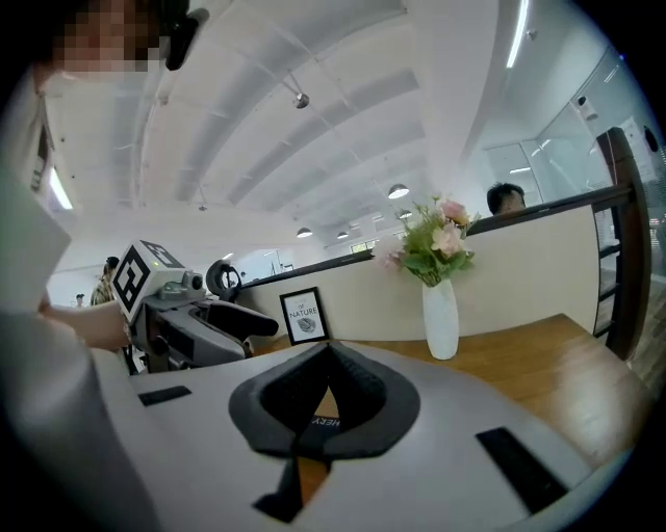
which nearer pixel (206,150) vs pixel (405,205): pixel (206,150)
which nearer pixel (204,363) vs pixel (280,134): pixel (204,363)
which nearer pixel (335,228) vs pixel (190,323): pixel (190,323)
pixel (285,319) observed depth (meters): 0.58
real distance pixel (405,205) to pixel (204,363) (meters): 6.47
